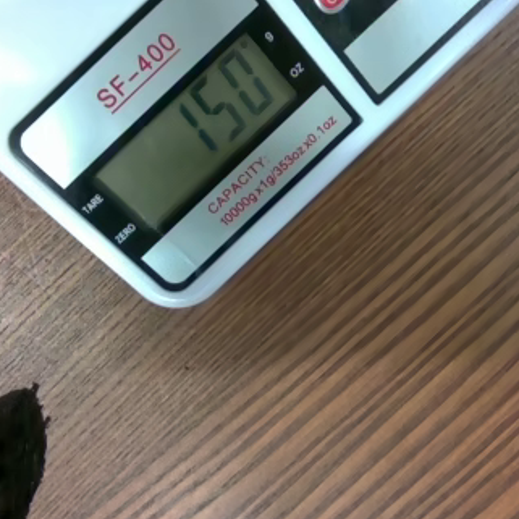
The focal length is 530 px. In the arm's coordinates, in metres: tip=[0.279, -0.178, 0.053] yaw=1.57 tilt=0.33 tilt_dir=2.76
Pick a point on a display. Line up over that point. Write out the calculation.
Display: at (210, 122)
Spot straight below the gripper: (270, 315)
Gap right in the image ≈ -0.016 m
Gap up in the image ≈ 0.056 m
Image right, in the arm's axes = (cos(yaw), sin(yaw)) = (cos(1.57), sin(1.57)) = (0.001, 1.000)
Image up, in the arm's axes = (-sin(yaw), cos(yaw)) = (-1.000, 0.001)
Move = gap right × image right + gap up × image up = -0.016 × (0.001, 1.000) + 0.056 × (-1.000, 0.001) = (-0.056, -0.016) m
Goal = tip + move = (0.279, -0.178) + (-0.056, -0.016) = (0.223, -0.194) m
Distance to move = √((-0.056)² + (-0.016)²) = 0.058 m
Lined up already (within 0.02 m)? 0.058 ≥ 0.02, so no
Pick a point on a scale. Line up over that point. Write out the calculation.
Scale: at (172, 80)
Spot straight below the gripper: (270, 315)
Gap right in the image ≈ -0.025 m
Gap up in the image ≈ 0.066 m
Image right, in the arm's axes = (cos(yaw), sin(yaw)) = (cos(1.57), sin(1.57)) = (0.001, 1.000)
Image up, in the arm's axes = (-sin(yaw), cos(yaw)) = (-1.000, 0.001)
Move = gap right × image right + gap up × image up = -0.025 × (0.001, 1.000) + 0.066 × (-1.000, 0.001) = (-0.066, -0.025) m
Goal = tip + move = (0.279, -0.178) + (-0.066, -0.025) = (0.213, -0.203) m
Distance to move = √((-0.066)² + (-0.025)²) = 0.071 m
Lined up already (within 0.02 m)? 0.071 ≥ 0.02, so no
